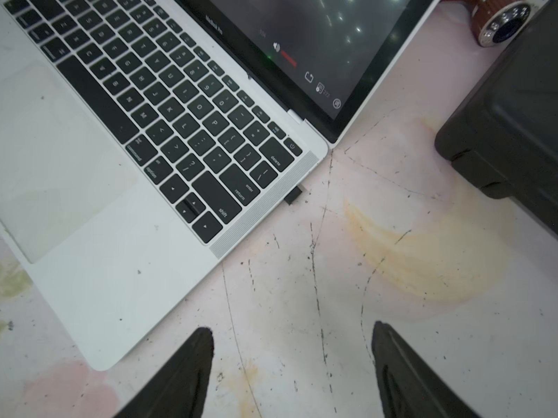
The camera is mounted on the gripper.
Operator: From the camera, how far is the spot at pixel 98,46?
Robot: Roughly 207 mm
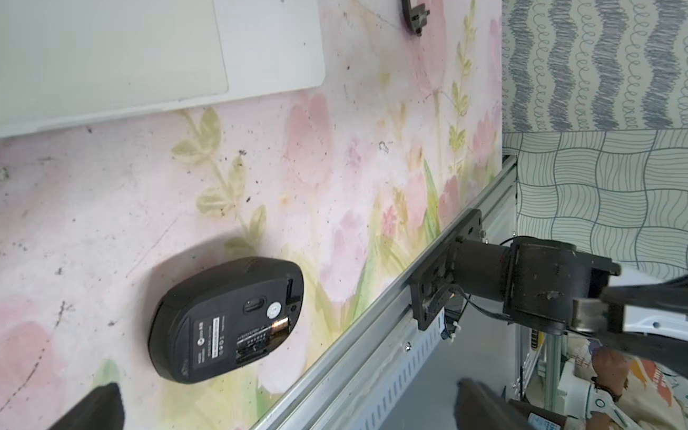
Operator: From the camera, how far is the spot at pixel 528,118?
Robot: Roughly 679 mm
